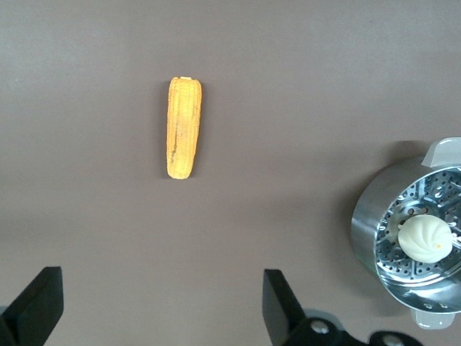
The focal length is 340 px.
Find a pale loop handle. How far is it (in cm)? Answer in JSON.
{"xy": [448, 150], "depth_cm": 49.3}
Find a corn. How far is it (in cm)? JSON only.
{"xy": [185, 89], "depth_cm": 49.7}
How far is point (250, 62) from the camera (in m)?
0.533
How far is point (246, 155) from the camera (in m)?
0.560
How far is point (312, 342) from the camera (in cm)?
9.7
